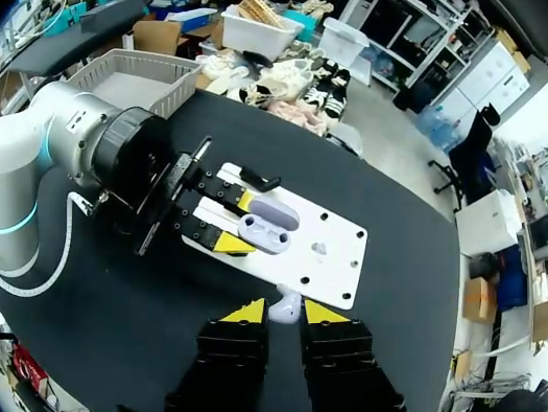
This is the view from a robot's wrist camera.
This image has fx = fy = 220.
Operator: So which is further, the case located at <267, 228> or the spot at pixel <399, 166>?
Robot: The spot at pixel <399, 166>.
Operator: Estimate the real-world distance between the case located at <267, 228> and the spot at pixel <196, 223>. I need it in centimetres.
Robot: 6.4 centimetres.
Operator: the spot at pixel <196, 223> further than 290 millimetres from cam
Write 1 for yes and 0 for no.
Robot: 0
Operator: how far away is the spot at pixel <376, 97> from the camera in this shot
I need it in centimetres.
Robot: 232.5 centimetres.
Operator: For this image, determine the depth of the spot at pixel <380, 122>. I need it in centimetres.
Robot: 205.4 centimetres.
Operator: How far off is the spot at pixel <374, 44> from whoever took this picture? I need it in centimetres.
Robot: 205.8 centimetres.
